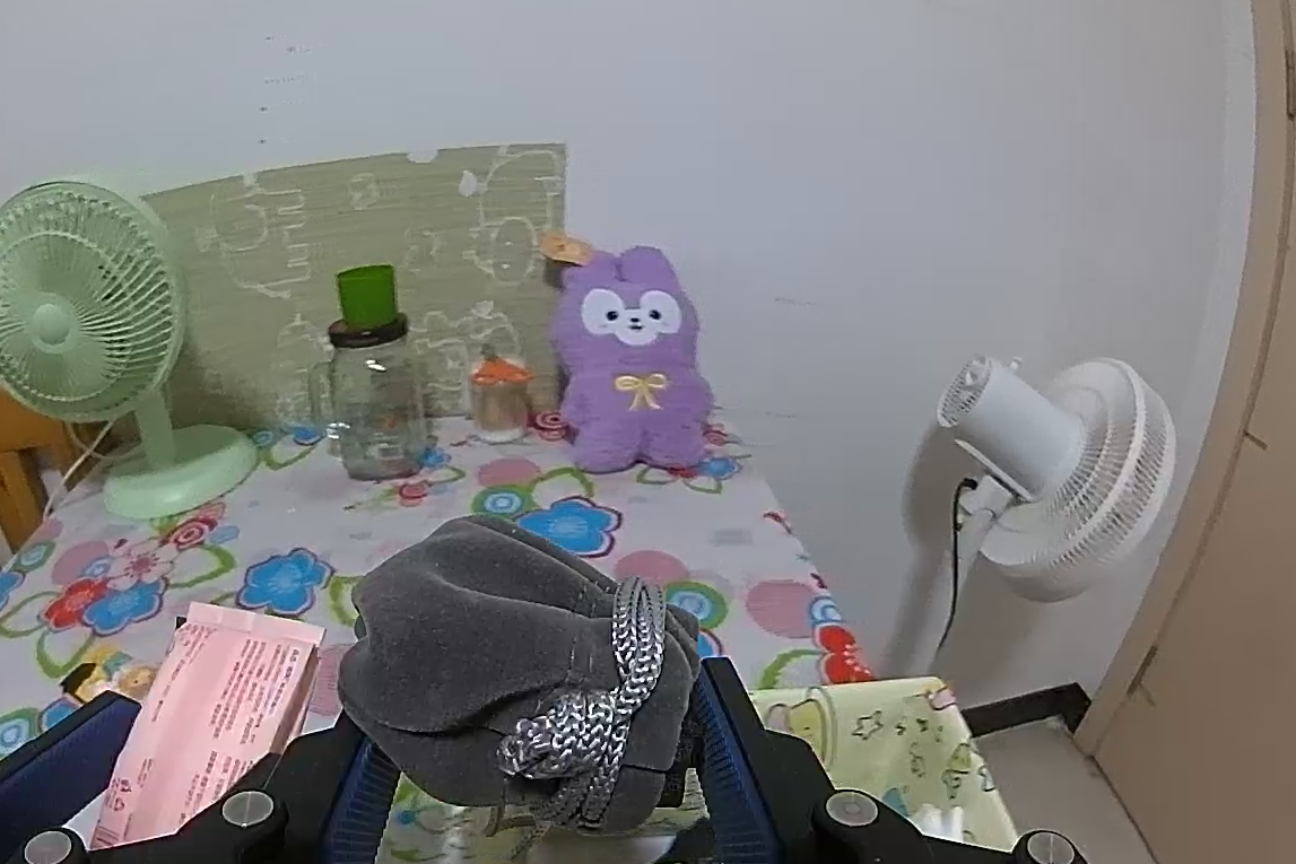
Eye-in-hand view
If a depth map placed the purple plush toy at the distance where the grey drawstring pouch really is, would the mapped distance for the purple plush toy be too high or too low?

too low

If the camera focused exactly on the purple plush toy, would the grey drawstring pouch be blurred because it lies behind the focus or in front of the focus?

in front of the focus

